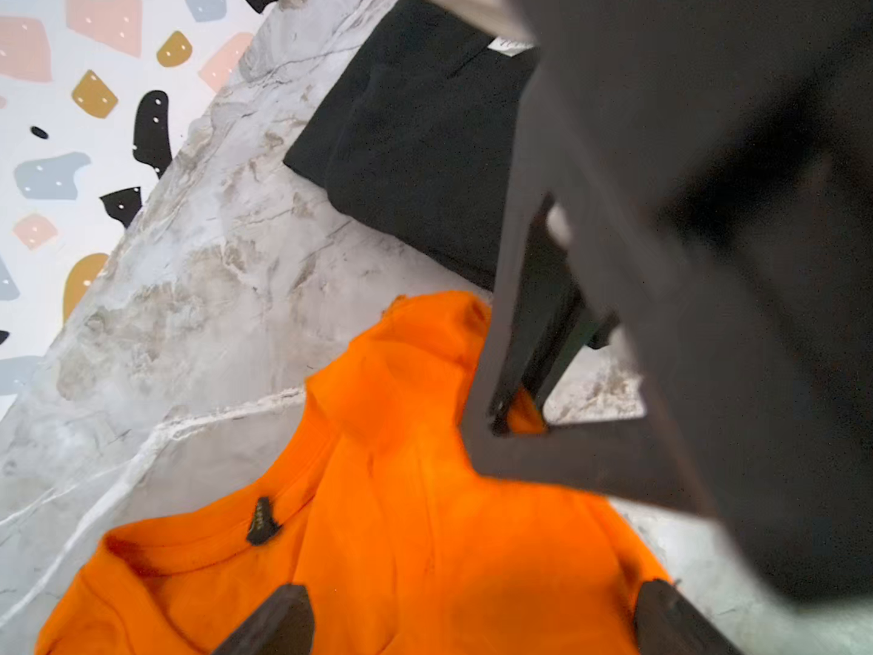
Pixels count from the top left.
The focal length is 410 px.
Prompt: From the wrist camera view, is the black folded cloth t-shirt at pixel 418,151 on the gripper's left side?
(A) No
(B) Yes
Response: (B)

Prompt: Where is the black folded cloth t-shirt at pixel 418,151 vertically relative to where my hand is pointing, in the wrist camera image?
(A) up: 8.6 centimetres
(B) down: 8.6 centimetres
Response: (A)

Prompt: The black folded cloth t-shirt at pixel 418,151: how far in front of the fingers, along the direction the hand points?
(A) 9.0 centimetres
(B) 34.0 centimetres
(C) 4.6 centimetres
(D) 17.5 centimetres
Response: (D)

